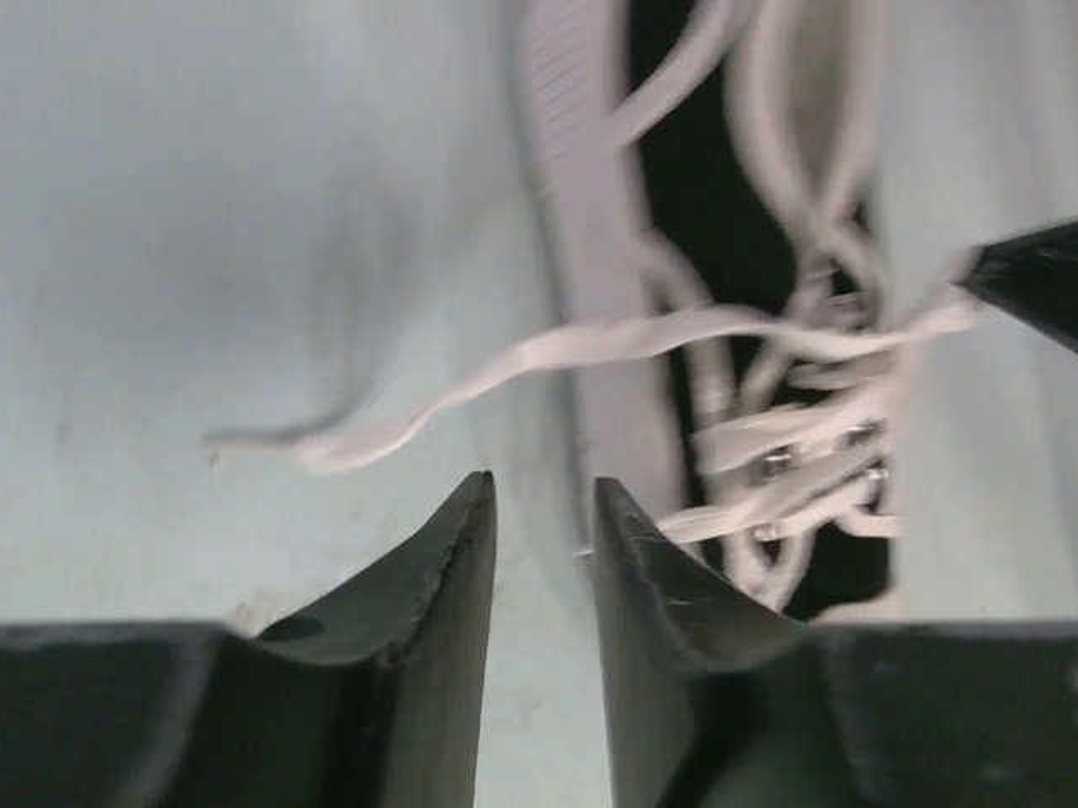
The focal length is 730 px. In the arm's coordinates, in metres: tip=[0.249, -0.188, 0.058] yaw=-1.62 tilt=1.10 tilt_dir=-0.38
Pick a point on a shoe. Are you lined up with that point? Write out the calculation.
Shoe: at (701, 101)
Spot straight below the gripper: (441, 492)
Offset right in the image ~ 0.034 m
Offset up in the image ~ 0.088 m
Image right, in the arm's axes = (cos(yaw), sin(yaw)) = (cos(-1.62), sin(-1.62)) = (-0.049, -0.999)
Image up, in the arm's axes = (-sin(yaw), cos(yaw)) = (0.999, -0.049)
Move = offset right * image right + offset up * image up = 0.034 * (-0.049, -0.999) + 0.088 * (0.999, -0.049) = (0.086, -0.038) m
Goal = tip + move = (0.249, -0.188) + (0.086, -0.038) = (0.335, -0.226) m
Distance to move = sqrt(0.086**2 + (-0.038)**2) = 0.094 m
Lined up (within 0.02 m)? 0.094 >= 0.02, so no
